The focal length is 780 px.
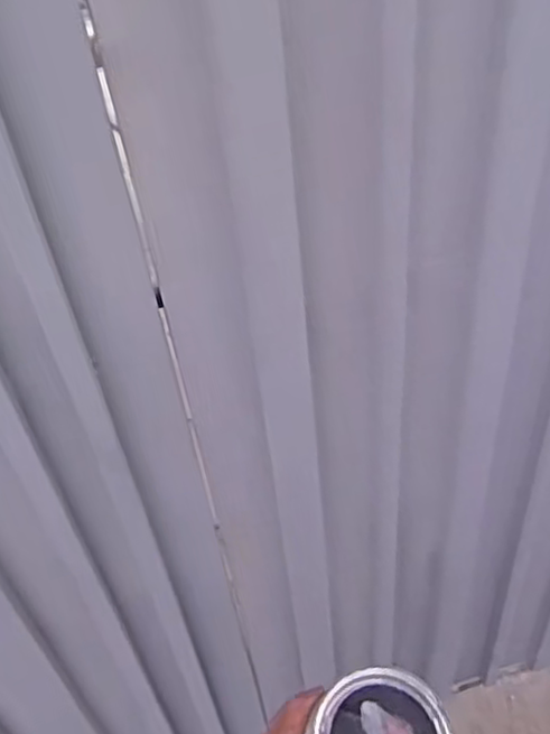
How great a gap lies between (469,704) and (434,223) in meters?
1.18

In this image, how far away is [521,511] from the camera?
3.462 feet

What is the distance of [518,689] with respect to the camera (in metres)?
1.52

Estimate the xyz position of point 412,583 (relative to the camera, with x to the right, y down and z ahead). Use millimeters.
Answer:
(202, 318, 1117)

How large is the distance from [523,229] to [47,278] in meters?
0.43

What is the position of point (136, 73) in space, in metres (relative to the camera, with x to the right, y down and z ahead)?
(-0.099, -0.209, 0.586)

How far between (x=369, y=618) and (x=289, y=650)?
0.13m

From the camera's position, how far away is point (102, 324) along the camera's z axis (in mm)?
724

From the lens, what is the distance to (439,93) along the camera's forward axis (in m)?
0.62

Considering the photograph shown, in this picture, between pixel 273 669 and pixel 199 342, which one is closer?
pixel 199 342

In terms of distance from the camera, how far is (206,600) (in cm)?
104.0

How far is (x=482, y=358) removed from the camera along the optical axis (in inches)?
32.85

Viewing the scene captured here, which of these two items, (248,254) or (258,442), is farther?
(258,442)

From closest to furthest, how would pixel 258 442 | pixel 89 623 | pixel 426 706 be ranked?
1. pixel 426 706
2. pixel 258 442
3. pixel 89 623

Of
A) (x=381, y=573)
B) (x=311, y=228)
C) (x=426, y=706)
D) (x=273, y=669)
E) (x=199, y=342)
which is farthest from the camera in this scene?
(x=273, y=669)

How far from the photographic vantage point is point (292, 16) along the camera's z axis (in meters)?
0.56

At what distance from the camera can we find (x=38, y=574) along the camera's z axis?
89.0 centimetres

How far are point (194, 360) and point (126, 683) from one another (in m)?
0.58

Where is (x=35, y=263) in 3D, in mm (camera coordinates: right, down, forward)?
(-185, -79, 625)

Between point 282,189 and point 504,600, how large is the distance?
0.86m

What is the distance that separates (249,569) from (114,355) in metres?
0.40

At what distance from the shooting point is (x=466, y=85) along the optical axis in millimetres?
624

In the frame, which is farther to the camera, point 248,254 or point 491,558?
point 491,558
